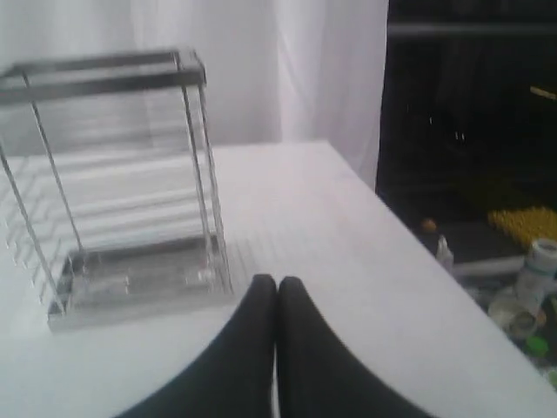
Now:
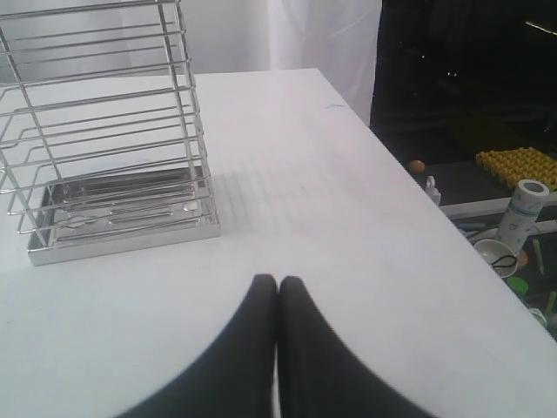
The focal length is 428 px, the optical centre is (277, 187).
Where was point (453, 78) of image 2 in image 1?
[461, 143]
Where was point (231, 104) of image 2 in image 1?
[244, 173]
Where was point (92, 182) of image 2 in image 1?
[111, 252]
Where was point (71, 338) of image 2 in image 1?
[88, 407]
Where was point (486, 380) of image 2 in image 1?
out of view
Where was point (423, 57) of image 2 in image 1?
[430, 120]
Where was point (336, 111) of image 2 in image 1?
[343, 178]
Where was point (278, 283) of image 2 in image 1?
on the gripper
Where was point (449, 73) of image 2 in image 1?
[456, 134]
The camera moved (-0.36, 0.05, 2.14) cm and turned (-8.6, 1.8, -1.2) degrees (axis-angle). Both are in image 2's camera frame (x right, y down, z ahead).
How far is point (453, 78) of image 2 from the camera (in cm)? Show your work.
Same point in image 1: (461, 143)
Lens distortion: small
Without the rotation = (461, 143) rotated by (8.6, -1.8, 1.2) degrees = (451, 81)
Parallax in y = 81 - 78 = 3 px, too small to triangulate
Depth by eye ≈ 230.1 cm
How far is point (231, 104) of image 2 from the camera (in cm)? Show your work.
Same point in image 1: (244, 173)
Lens distortion: small
Without the rotation = (244, 173) rotated by (8.6, -1.8, 1.2) degrees = (231, 107)
Parallax in y = 107 - 104 = 3 px, too small to triangulate
Depth by eye ≈ 65.1 cm
